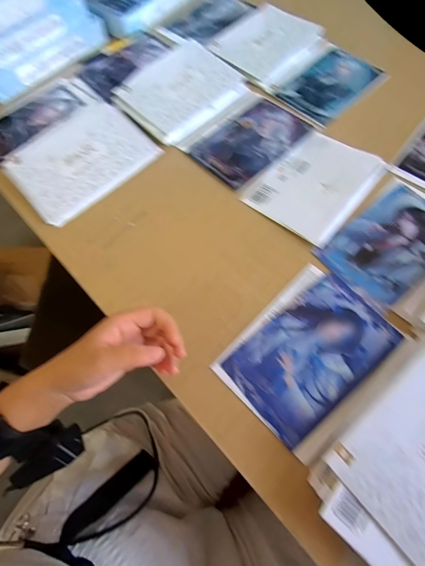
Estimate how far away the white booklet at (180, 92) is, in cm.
48.6
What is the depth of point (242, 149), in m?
0.456
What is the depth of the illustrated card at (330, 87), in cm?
50.8
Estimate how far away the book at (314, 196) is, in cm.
41.6
